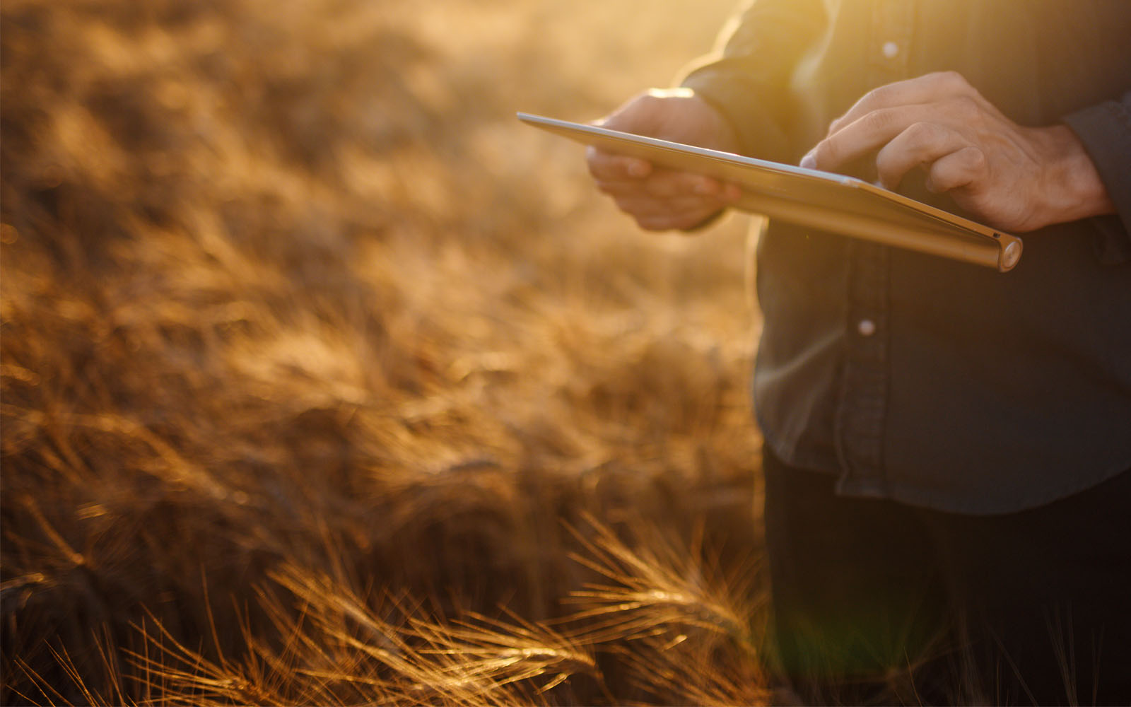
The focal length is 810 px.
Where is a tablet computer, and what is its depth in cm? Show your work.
Pixel: (813, 198)
Edges: (518, 113), (1021, 256)
Size in pixels = sqrt((1021 - 518)^2 + (256 - 113)^2) = 523 px
True size ≈ 23.5 cm
Depth = focal length * true size / size in pixels = 810 * 23.5 / 523 = 36.4 cm
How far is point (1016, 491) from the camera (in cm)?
41.7
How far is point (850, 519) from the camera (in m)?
0.515
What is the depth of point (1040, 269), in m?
0.405
